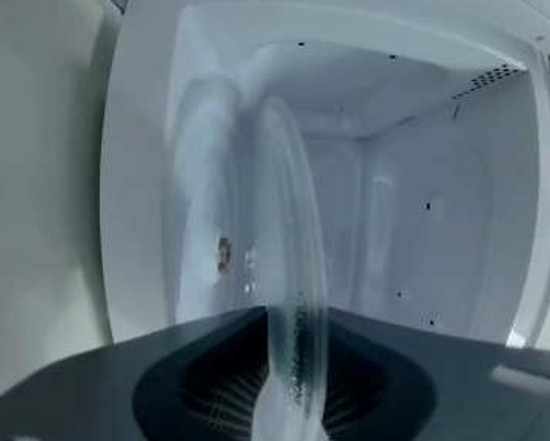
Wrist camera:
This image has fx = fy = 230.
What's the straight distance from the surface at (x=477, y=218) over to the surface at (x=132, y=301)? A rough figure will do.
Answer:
20 centimeters.
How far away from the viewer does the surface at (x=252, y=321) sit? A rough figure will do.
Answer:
9 centimeters.
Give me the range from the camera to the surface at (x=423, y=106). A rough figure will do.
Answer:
16 centimeters.
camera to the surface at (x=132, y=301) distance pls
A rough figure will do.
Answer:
9 centimeters.
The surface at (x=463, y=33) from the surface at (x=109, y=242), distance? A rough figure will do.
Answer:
18 centimeters.
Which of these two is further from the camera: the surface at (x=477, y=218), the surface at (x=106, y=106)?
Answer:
The surface at (x=477, y=218).
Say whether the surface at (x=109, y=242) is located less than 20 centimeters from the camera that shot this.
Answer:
Yes.
